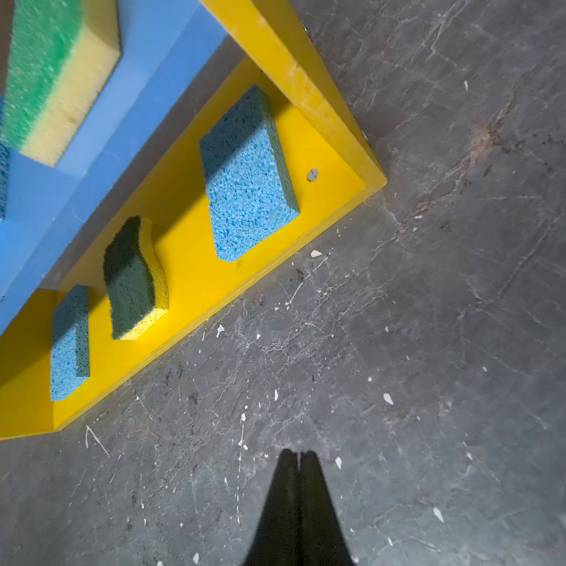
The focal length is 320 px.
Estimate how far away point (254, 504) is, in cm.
23.0
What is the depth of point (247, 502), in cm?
23.4
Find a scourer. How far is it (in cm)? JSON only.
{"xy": [64, 48], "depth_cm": 12.4}
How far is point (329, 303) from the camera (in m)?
0.223
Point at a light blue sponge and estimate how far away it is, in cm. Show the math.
Position in the image: (70, 368)
Endpoints: (67, 293), (70, 394)
Span in pixels = √((70 − 67)² + (394 − 293)²) = 101 px
True span ≈ 12.4 cm
Distance from the camera = focal length × true span / span in pixels = 320 × 12.4 / 101 = 39.3 cm
